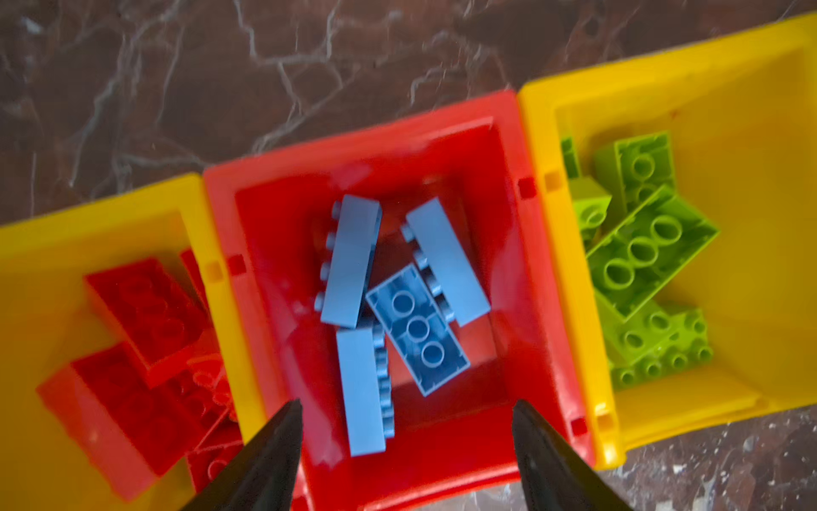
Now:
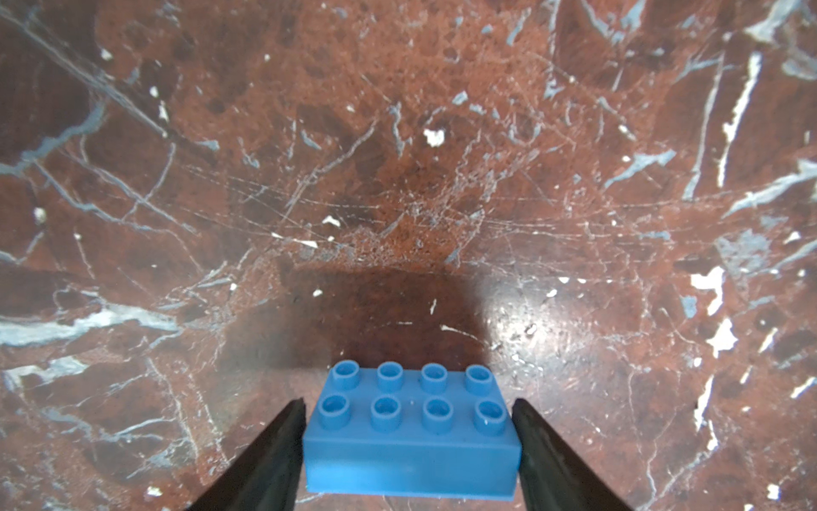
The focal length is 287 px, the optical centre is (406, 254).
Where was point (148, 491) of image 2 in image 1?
out of view
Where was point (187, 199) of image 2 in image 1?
out of view
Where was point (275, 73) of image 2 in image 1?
out of view
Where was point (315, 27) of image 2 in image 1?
out of view
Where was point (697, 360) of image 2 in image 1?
out of view
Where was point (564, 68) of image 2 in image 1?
out of view
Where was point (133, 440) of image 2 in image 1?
out of view
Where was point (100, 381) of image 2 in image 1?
out of view
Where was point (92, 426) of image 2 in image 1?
out of view
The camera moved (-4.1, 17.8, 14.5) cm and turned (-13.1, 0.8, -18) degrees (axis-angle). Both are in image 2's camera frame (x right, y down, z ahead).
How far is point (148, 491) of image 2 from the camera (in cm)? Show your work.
Same point in image 1: out of view, so can't triangulate
Depth by eye: about 13.2 cm
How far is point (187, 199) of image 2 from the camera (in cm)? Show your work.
Same point in image 1: out of view, so can't triangulate
Depth by eye: about 9.7 cm
